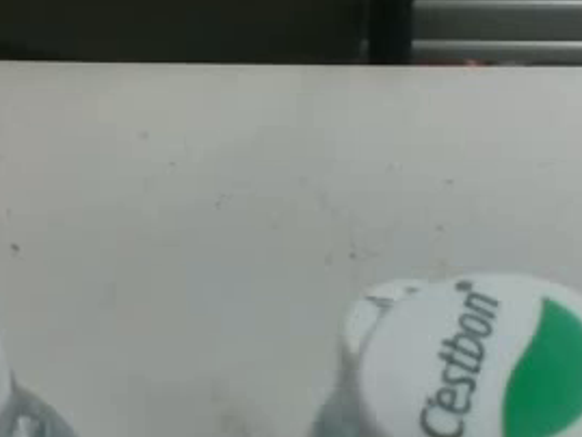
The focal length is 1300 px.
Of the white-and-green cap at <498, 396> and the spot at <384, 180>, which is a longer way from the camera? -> the spot at <384, 180>
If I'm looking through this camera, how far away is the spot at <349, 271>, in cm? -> 56.9 cm
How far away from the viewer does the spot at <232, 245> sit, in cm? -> 58.5 cm
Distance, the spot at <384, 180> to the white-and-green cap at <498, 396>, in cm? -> 47.2 cm
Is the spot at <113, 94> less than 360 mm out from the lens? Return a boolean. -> false
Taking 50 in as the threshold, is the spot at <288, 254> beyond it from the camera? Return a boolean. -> false
